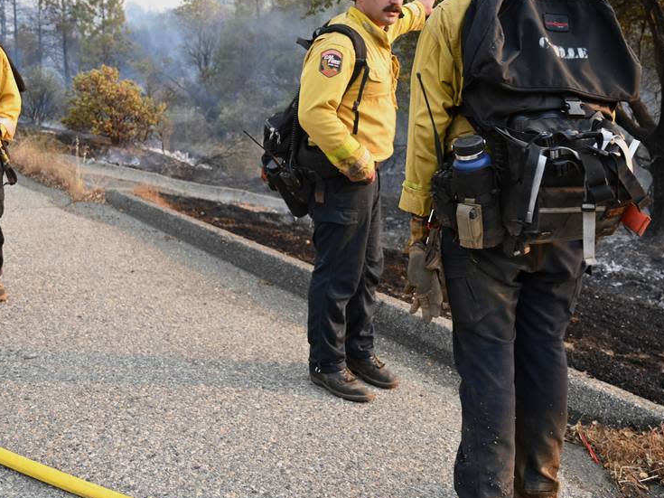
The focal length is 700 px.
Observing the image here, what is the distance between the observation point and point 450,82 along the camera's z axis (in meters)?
2.49

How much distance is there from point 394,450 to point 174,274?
3.11 metres

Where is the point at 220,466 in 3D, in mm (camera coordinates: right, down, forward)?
(-459, 893, 2917)

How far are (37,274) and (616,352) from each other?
429 cm

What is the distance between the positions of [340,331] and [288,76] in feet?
111

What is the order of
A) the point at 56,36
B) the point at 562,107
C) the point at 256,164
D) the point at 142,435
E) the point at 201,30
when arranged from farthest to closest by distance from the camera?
the point at 56,36, the point at 201,30, the point at 256,164, the point at 142,435, the point at 562,107

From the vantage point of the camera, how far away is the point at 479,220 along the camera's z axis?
236 centimetres

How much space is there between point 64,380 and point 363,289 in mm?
1643

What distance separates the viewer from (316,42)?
3.46 meters

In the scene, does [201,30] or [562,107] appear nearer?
[562,107]

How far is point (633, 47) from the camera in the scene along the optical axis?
41.8 ft

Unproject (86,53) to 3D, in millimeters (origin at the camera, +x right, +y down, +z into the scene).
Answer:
(-19038, -15115, 52887)

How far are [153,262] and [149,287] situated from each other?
76 cm

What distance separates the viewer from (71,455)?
2881mm

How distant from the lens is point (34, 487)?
264 cm

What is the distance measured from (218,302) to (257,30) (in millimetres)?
39854

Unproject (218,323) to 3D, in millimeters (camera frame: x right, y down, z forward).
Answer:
(-765, 495, 4712)

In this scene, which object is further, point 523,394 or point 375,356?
point 375,356

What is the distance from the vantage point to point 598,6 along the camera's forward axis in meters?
2.42

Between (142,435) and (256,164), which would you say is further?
(256,164)

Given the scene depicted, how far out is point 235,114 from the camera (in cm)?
3045

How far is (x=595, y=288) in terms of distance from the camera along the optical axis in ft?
26.2

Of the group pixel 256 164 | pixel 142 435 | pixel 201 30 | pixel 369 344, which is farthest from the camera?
pixel 201 30
